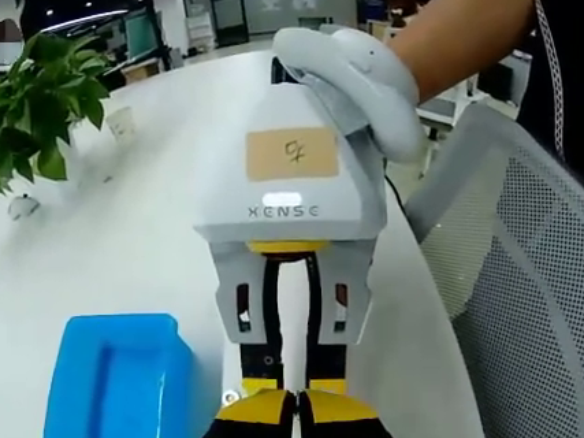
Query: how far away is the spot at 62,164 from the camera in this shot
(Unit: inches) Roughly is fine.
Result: 15 in
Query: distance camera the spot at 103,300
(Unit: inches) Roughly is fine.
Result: 11 in
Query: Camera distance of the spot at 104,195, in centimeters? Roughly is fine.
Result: 44 cm
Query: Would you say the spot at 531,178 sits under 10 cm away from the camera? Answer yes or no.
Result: no
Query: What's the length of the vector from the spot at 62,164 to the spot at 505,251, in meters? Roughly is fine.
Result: 0.63 m
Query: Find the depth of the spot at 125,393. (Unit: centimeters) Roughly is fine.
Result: 19 cm
